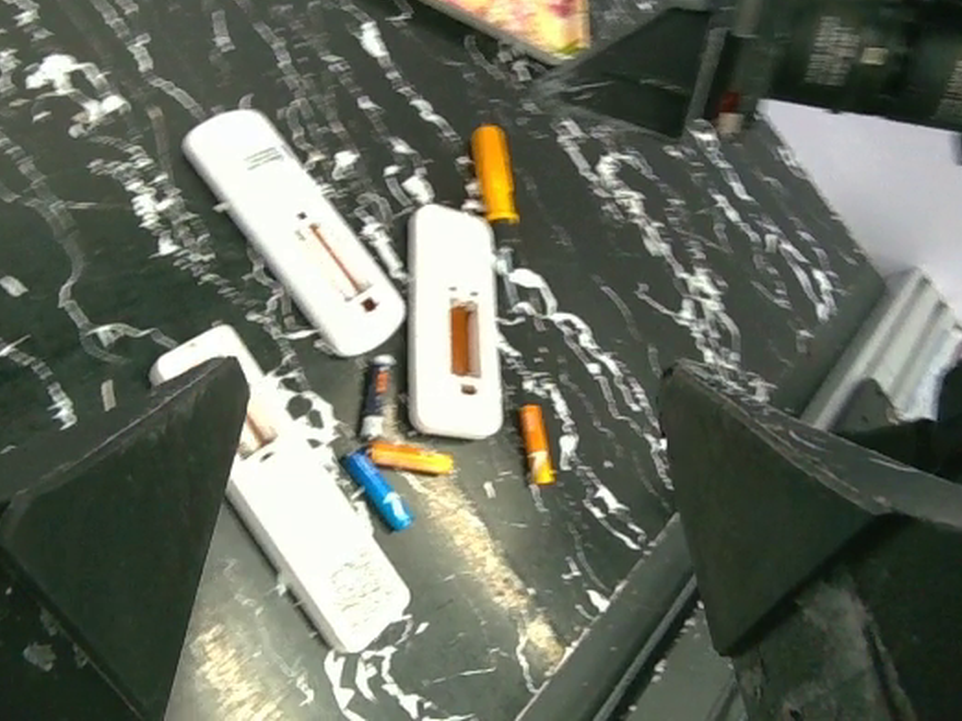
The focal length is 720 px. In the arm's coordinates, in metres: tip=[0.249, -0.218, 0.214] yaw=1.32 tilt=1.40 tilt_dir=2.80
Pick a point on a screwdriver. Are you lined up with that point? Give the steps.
Screwdriver: at (487, 144)
Spot straight below the gripper: (214, 534)
Error right in the image ≈ 0.125 m
Error up in the image ≈ 0.251 m
Image right, in the arm's axes = (cos(yaw), sin(yaw)) = (cos(1.32), sin(1.32)) = (0.248, 0.969)
Image up, in the arm's axes = (-sin(yaw), cos(yaw)) = (-0.969, 0.248)
Move = error right × image right + error up × image up = 0.125 × (0.248, 0.969) + 0.251 × (-0.969, 0.248) = (-0.212, 0.183) m
Target = tip + move = (0.249, -0.218) + (-0.212, 0.183) = (0.037, -0.035) m
Distance to move = √((-0.212)² + 0.183²) = 0.280 m
Lined up (within 0.02 m)? 0.280 ≥ 0.02, so no
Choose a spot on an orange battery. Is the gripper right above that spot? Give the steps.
Orange battery: at (406, 458)
Spot straight below the gripper: (214, 534)
Error right in the image ≈ 0.083 m
Error up in the image ≈ 0.043 m
Image right, in the arm's axes = (cos(yaw), sin(yaw)) = (cos(1.32), sin(1.32)) = (0.248, 0.969)
Image up, in the arm's axes = (-sin(yaw), cos(yaw)) = (-0.969, 0.248)
Move = error right × image right + error up × image up = 0.083 × (0.248, 0.969) + 0.043 × (-0.969, 0.248) = (-0.021, 0.091) m
Target = tip + move = (0.249, -0.218) + (-0.021, 0.091) = (0.228, -0.127) m
Distance to move = √((-0.021)² + 0.091²) = 0.093 m
Lined up (within 0.02 m)? 0.093 ≥ 0.02, so no
